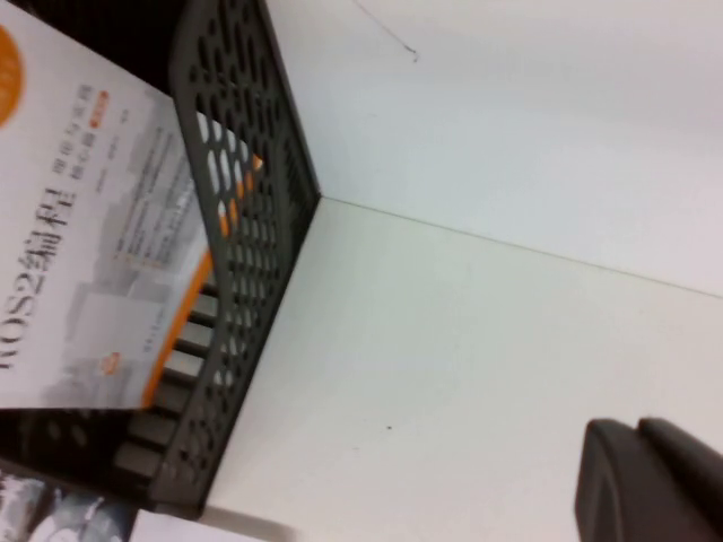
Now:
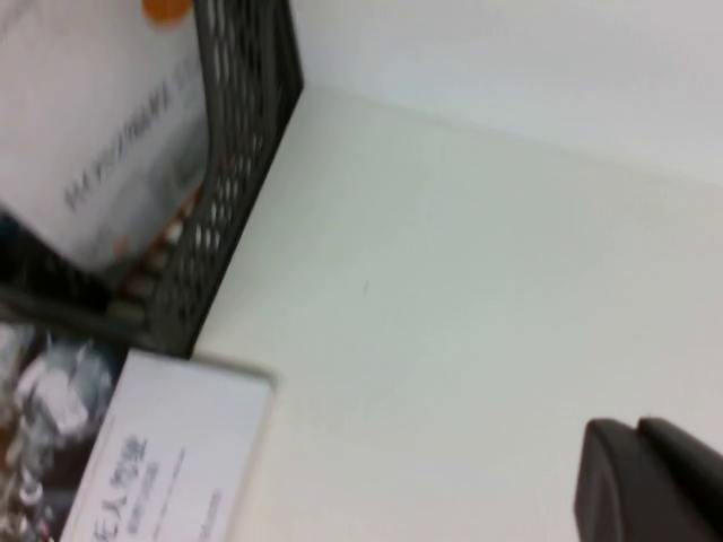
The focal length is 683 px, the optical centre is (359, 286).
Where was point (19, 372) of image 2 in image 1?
[28, 532]
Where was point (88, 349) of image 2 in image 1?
[98, 508]
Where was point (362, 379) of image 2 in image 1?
[390, 535]
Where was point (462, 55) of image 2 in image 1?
[486, 177]
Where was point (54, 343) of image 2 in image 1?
[64, 500]
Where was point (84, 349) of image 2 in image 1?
[93, 508]
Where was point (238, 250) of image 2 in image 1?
[254, 384]
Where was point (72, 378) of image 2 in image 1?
[82, 539]
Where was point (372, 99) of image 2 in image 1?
[391, 211]
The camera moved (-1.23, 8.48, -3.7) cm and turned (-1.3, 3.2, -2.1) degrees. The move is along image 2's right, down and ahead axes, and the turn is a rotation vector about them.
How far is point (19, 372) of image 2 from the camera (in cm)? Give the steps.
Match in image 1: (28, 532)
Lens distortion: small
Without the rotation = (28, 532) rotated by (1.3, -3.2, 2.1) degrees = (-26, 508)
Parallax in y = 508 - 372 = 136 px
Pixels from centre = 508 - 286 = 222 px
Depth = (focal length * move down - pixels from centre * move ahead) / parallax = (683 * 8.48 - 222 * (-3.7)) / 136 = (5791.84 - (-821.4)) / 136 = 6613.24 / 136 = 48.6 cm
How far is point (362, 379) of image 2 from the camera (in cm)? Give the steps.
Match in image 1: (390, 535)
Lens distortion: small
Without the rotation = (390, 535) rotated by (1.3, -3.2, 2.1) degrees = (343, 518)
Parallax in y = 518 - 379 = 139 px
Pixels from centre = 518 - 286 = 232 px
Depth = (focal length * move down - pixels from centre * move ahead) / parallax = (683 * 8.48 - 232 * (-3.7)) / 139 = (5791.84 - (-858.4)) / 139 = 6650.24 / 139 = 47.8 cm
